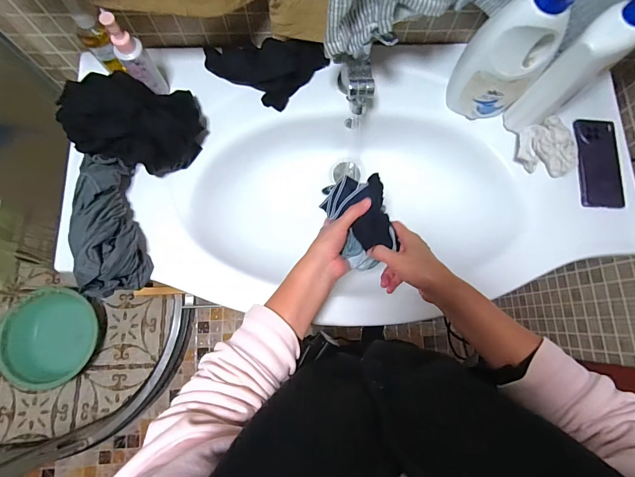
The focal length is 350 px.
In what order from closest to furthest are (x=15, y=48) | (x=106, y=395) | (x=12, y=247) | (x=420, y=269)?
(x=420, y=269)
(x=12, y=247)
(x=15, y=48)
(x=106, y=395)

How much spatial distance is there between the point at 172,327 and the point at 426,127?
45.80 inches

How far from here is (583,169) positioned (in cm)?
61.5

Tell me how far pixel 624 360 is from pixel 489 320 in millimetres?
692

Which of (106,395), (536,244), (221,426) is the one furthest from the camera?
(106,395)

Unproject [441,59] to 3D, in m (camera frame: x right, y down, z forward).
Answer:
(0.238, -0.343, 0.670)

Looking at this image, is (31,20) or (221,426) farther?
(31,20)

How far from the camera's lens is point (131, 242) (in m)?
0.534

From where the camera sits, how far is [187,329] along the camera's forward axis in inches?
54.26

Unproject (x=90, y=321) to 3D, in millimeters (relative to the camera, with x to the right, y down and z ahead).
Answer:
(-835, 305, 1285)

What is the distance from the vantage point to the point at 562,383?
336 mm

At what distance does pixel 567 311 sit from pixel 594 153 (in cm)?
53.6

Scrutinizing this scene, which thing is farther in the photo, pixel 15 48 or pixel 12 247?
pixel 15 48

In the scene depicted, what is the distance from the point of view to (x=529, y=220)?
0.603 meters

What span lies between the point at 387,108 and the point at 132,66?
44.3 cm

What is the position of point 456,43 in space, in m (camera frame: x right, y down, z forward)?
(0.266, -0.372, 0.670)

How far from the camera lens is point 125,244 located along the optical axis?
52.8 cm

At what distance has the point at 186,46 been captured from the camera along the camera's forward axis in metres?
0.664

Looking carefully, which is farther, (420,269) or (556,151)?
(556,151)

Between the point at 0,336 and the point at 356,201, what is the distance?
61.40 inches

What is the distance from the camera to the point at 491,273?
58.8 cm

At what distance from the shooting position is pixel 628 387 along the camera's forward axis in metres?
0.784

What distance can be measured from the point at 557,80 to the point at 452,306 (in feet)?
1.291
